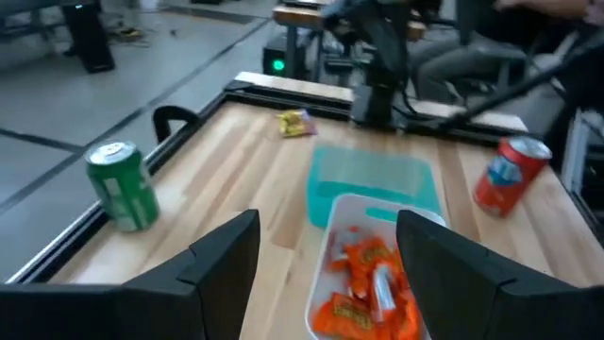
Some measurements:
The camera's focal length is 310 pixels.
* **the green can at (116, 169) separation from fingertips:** 34.3 cm
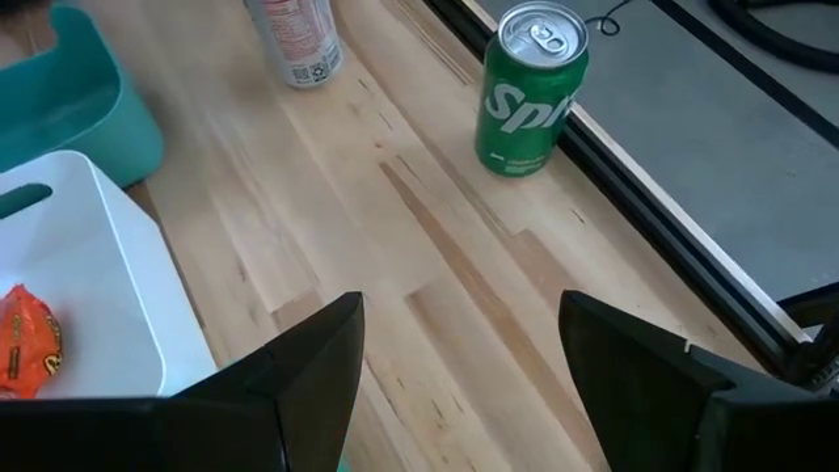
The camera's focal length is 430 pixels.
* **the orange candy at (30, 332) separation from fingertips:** 32.9 cm
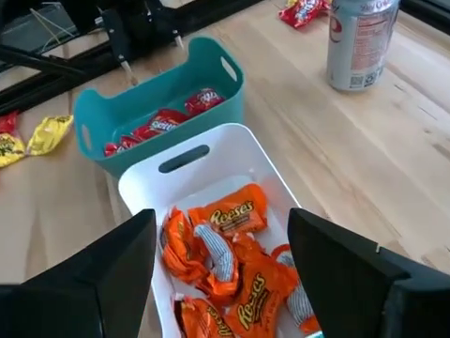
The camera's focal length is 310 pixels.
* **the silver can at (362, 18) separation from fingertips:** 30.4 cm
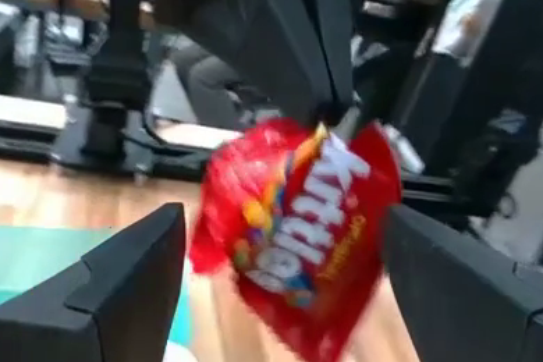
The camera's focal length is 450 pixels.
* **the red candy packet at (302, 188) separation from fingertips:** 1.0 cm
